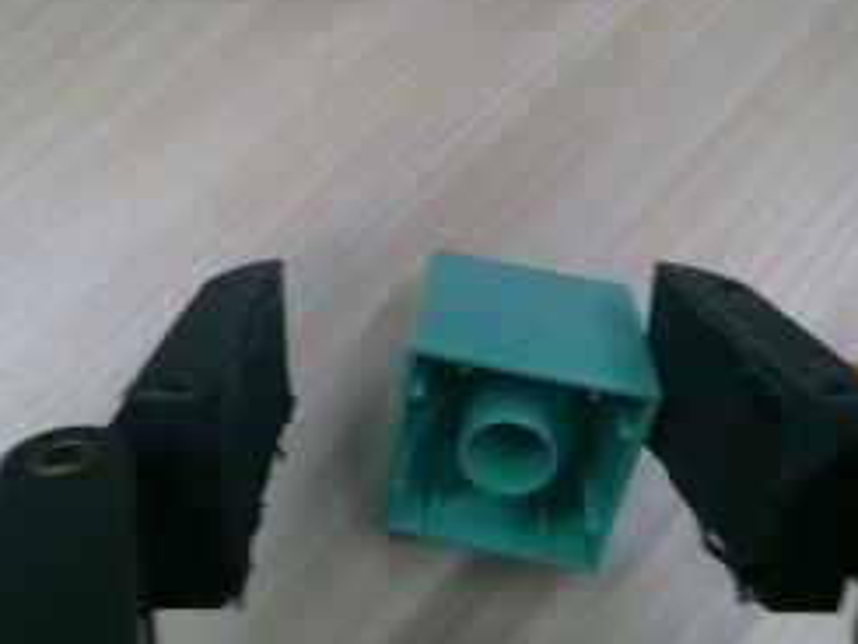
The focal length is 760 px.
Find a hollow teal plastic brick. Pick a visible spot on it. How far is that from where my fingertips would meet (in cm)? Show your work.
Where the fingertips would meet: pixel (471, 327), depth: about 11.2 cm
Hollow teal plastic brick: pixel (530, 404), depth: about 8.5 cm
Ahead = object depth - fingertip depth = 8.5 - 11.2 = -2.7 cm
Right of the fingertips: about 0.4 cm
Down from the fingertips: about 0.7 cm
Total distance = sqrt(ahead^2 + right^2 + down^2) = sqrt((-2.7)^2 + 0.4^2 + 0.7^2) = 2.8 cm
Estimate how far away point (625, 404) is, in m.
0.085
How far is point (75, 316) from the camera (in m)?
0.127
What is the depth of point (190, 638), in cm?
11.0
